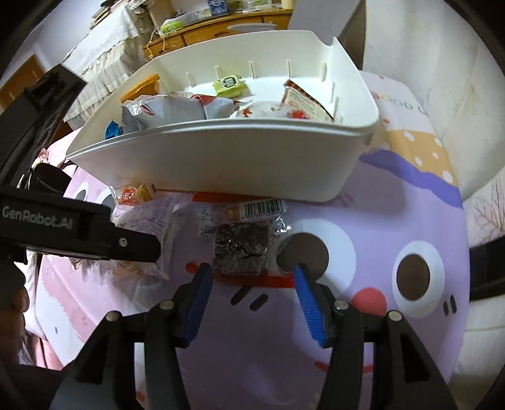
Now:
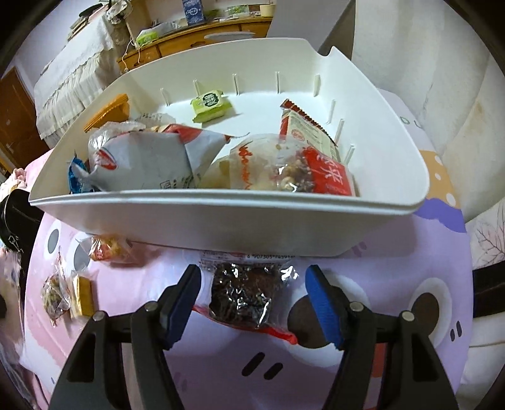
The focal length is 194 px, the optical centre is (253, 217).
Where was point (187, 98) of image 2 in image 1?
[210, 81]
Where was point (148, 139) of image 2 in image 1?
[177, 101]
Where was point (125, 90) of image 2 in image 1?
[155, 72]
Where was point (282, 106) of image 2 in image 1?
[284, 84]
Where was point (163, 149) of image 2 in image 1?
[187, 108]
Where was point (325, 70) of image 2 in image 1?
[330, 58]
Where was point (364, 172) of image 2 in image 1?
hidden
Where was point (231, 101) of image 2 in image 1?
[247, 84]
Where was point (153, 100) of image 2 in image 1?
[180, 82]
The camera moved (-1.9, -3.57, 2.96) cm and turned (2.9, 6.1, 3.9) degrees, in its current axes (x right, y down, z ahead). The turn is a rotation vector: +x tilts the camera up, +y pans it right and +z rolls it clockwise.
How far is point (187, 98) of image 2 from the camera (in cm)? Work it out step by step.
In image 1: (210, 81)
Lens distortion: too large to triangulate
Estimated depth ~ 25.2 cm
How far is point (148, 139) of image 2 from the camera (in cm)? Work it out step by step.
In image 1: (177, 101)
Lens distortion: too large to triangulate
Estimated depth ~ 8.9 cm
